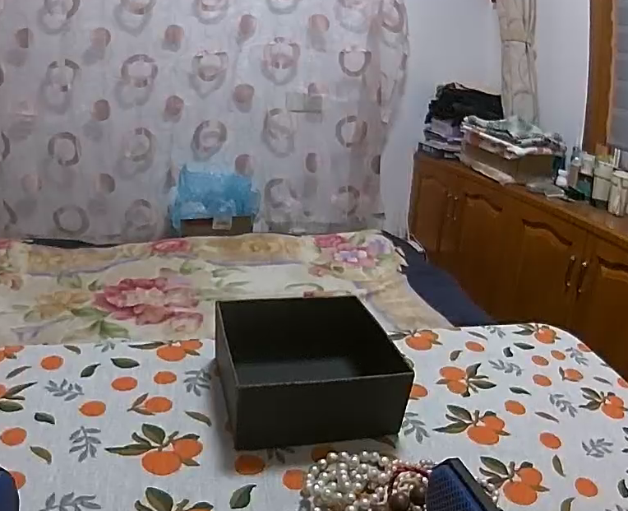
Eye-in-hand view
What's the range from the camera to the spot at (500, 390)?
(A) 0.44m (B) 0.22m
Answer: (A) 0.44m
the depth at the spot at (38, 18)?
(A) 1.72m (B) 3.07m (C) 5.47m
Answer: (A) 1.72m
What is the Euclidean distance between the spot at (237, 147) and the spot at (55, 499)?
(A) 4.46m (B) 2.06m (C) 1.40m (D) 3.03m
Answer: (B) 2.06m
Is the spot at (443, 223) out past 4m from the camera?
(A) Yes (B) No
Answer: (B) No
